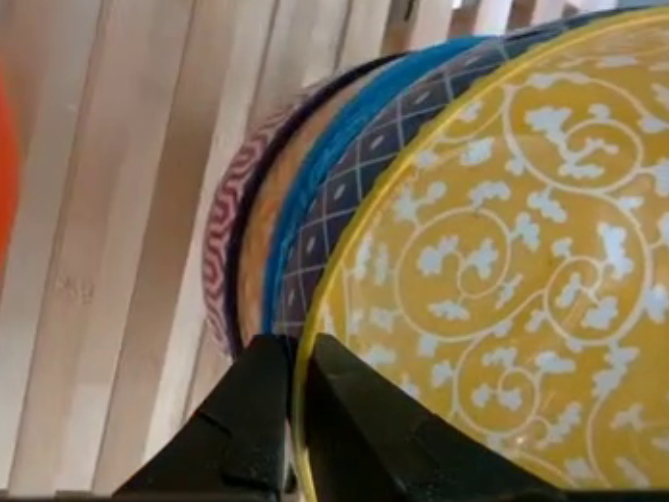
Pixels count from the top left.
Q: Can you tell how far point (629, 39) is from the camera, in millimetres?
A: Roughly 111 millimetres.
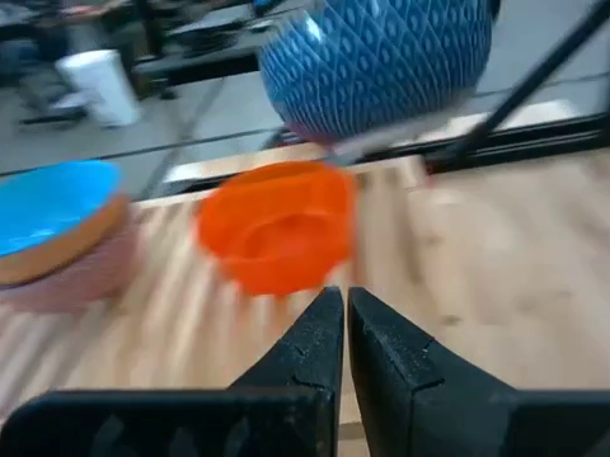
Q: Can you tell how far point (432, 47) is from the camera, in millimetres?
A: Roughly 162 millimetres.
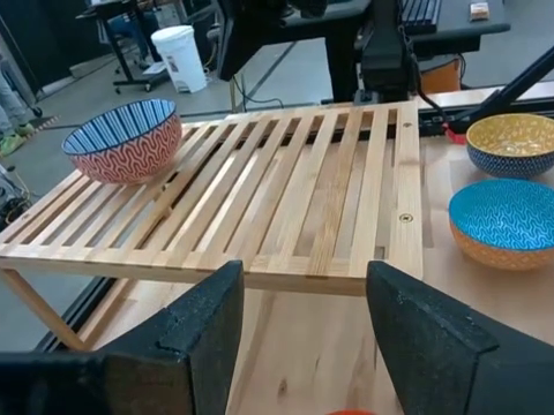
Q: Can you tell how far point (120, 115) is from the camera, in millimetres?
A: Roughly 413 millimetres.
